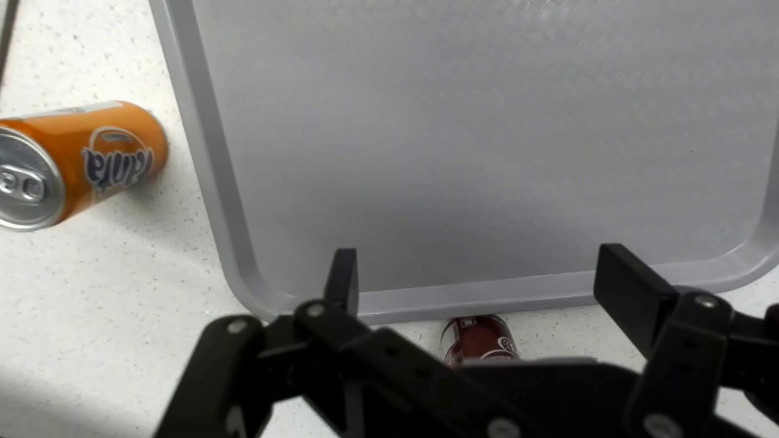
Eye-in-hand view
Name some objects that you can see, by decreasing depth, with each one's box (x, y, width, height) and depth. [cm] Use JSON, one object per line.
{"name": "dark red soda can", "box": [441, 315, 78, 51], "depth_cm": 32.2}
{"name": "gray plastic tray", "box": [152, 0, 627, 323], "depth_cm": 31.1}
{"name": "orange soda can", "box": [0, 101, 168, 130], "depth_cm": 21.4}

